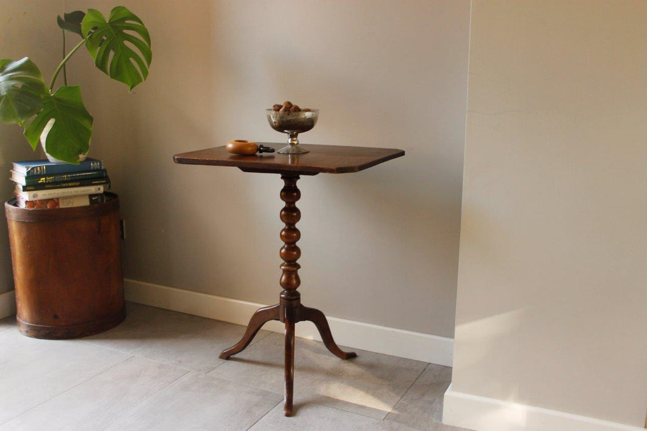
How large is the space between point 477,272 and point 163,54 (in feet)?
5.33

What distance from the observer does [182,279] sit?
2752 mm

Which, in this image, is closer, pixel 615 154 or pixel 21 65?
pixel 615 154

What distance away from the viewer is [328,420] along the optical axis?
1.87 meters

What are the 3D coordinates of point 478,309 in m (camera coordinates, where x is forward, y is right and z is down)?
(1.79, 0.46, 0.28)

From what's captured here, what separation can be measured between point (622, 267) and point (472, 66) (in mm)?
671

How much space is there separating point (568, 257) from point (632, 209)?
0.66 feet

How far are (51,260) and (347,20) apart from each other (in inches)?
57.9

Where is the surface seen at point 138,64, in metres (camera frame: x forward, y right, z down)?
(2.35, -0.72, -0.58)

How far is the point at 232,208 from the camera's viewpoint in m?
2.56

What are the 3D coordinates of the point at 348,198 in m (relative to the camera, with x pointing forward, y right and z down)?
(2.30, 0.10, -0.07)

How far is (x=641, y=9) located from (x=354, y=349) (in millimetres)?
1510

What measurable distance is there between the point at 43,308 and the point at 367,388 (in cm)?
134

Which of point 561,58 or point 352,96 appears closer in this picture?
point 561,58

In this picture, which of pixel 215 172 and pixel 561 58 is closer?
pixel 561 58

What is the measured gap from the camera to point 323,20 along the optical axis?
7.28ft

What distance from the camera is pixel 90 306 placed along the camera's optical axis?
8.16 ft

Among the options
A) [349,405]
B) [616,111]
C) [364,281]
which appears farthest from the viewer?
[364,281]

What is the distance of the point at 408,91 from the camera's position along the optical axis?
2123mm

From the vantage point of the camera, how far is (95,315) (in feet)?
8.21

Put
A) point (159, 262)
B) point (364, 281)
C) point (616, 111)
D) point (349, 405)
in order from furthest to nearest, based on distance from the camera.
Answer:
1. point (159, 262)
2. point (364, 281)
3. point (349, 405)
4. point (616, 111)

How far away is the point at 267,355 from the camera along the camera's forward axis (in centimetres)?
232

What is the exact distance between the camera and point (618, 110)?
1.55 meters
